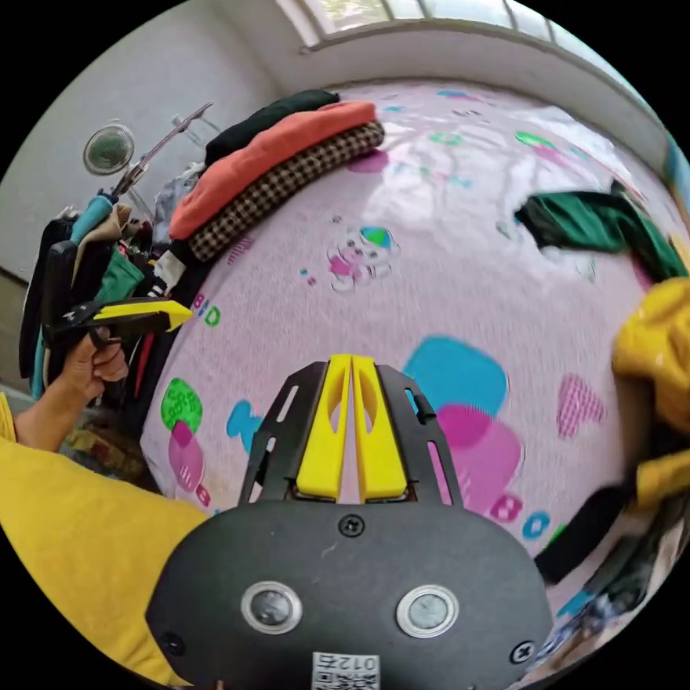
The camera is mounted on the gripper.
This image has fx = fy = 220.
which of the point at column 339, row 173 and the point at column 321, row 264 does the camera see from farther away The point at column 339, row 173.
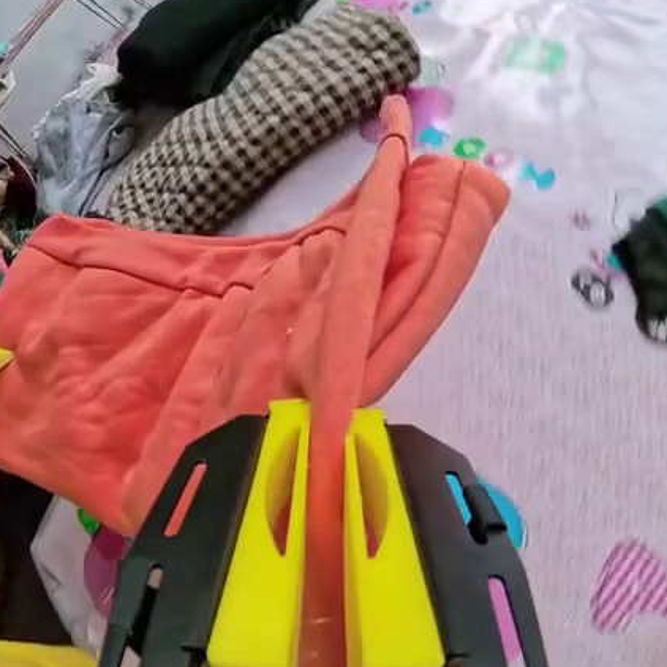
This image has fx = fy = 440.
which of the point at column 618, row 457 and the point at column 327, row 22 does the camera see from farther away The point at column 327, row 22.
